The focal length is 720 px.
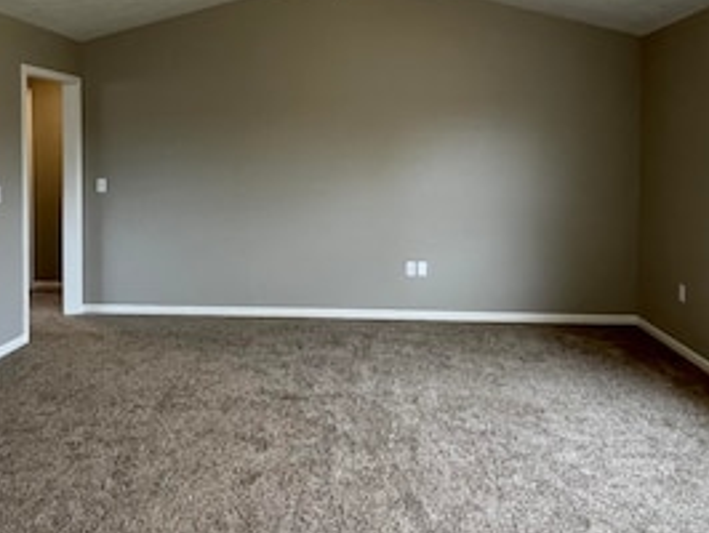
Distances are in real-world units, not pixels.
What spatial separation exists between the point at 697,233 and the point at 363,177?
2497 mm

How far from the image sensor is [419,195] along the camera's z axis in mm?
5981

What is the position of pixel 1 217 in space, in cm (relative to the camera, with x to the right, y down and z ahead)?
(-241, -36, 485)

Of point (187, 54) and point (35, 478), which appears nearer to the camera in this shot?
point (35, 478)

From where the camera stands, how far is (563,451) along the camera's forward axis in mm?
3529

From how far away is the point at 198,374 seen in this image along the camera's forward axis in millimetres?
4599

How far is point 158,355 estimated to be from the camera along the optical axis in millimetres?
4976

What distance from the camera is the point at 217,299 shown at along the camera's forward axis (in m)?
6.15

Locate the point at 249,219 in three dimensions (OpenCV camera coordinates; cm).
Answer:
(-89, -42, 604)

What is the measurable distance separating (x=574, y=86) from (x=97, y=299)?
436 centimetres

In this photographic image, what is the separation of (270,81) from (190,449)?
11.0ft

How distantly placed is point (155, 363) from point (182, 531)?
2.18 m

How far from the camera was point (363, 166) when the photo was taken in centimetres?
596

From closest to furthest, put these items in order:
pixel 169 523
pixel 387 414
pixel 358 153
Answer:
pixel 169 523
pixel 387 414
pixel 358 153

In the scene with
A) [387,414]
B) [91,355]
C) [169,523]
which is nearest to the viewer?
[169,523]

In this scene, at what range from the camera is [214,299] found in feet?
20.2

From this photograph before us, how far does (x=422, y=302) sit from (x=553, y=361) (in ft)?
4.58

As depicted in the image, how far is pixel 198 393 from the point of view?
426 centimetres

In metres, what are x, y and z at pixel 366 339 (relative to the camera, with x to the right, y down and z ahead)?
(0.08, 0.50, 5.43)

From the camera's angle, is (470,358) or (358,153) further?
(358,153)

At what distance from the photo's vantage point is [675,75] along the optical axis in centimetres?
512

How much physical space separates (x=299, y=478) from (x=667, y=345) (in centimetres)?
334

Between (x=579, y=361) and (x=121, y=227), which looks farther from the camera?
(x=121, y=227)
